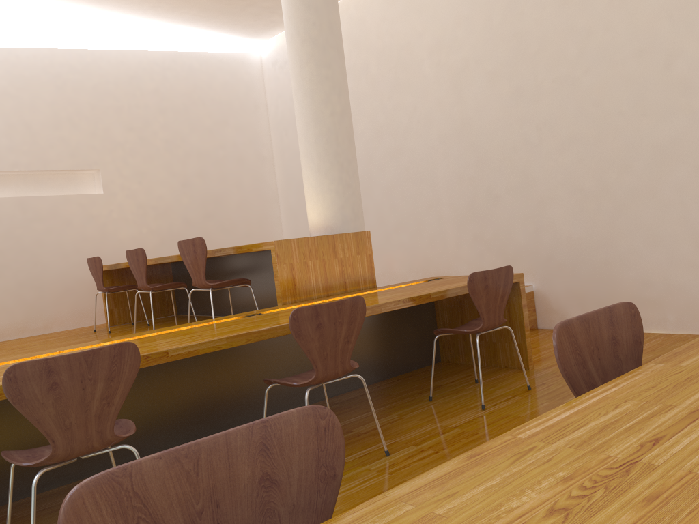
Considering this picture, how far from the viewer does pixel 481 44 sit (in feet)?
17.3

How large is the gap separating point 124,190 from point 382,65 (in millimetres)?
3096

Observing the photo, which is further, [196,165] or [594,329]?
[196,165]

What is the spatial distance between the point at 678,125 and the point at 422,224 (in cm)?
250

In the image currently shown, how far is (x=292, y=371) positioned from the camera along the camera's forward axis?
3.49 m

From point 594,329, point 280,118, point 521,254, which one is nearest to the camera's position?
point 594,329

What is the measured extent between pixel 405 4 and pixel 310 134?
2.29 meters

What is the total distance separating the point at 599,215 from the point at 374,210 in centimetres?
254

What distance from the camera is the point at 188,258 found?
3.92 m

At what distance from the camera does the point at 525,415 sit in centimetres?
289

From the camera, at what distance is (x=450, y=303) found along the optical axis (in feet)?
13.7

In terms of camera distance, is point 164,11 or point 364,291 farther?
point 164,11

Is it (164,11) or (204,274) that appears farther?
(164,11)

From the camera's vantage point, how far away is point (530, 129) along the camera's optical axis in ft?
16.4

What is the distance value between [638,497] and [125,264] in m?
5.26

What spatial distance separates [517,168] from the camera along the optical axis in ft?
16.9

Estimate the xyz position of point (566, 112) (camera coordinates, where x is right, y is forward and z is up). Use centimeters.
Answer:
(171, 475, 117)

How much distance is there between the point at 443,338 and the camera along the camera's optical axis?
14.0ft

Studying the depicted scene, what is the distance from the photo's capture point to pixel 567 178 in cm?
481

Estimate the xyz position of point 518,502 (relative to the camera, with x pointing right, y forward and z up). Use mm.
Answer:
(192, 688, -274)

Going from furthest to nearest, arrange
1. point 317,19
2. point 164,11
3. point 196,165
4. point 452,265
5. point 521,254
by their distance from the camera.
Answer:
1. point 196,165
2. point 164,11
3. point 452,265
4. point 521,254
5. point 317,19

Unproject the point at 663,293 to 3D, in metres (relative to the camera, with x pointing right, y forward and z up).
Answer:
(2.25, 4.34, -0.22)

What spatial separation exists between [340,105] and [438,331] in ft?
6.54
